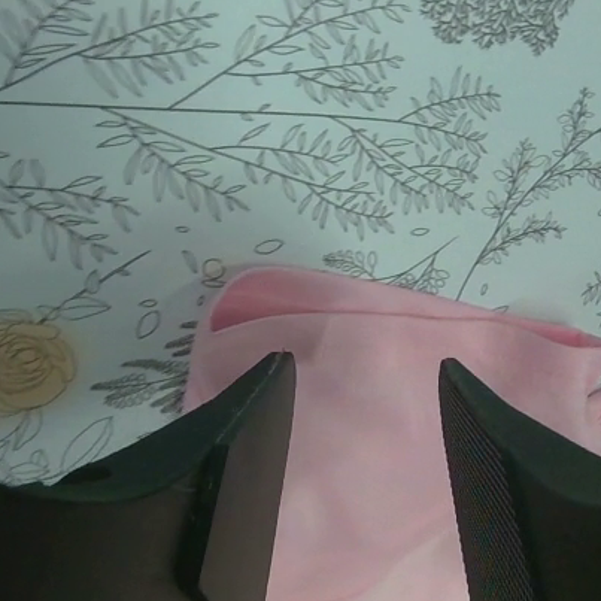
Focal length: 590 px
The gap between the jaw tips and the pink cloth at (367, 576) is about 121 mm.
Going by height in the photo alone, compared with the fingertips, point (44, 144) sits higher.
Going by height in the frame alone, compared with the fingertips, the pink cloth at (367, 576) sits lower.
